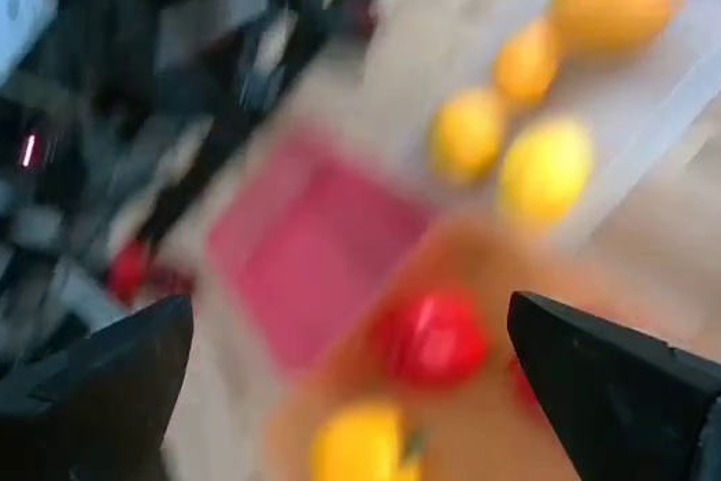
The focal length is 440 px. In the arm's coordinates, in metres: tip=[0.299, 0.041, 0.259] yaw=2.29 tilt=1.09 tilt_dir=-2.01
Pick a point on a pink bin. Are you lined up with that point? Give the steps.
Pink bin: pixel (314, 235)
Spot straight below the gripper: (586, 449)
Gap right in the picture ~ -0.220 m
Gap up in the picture ~ 0.255 m
Picture right, in the arm's axes = (cos(yaw), sin(yaw)) = (cos(2.29), sin(2.29)) = (-0.659, 0.752)
Picture up, in the arm's axes = (-sin(yaw), cos(yaw)) = (-0.752, -0.659)
Move = gap right * picture right + gap up * picture up = -0.220 * (-0.659, 0.752) + 0.255 * (-0.752, -0.659) = (-0.047, -0.333) m
Target = tip + move = (0.299, 0.041) + (-0.047, -0.333) = (0.252, -0.292) m
Length of the move = sqrt((-0.047)**2 + (-0.333)**2) = 0.336 m
Lined up (within 0.02 m)? 0.336 >= 0.02, so no
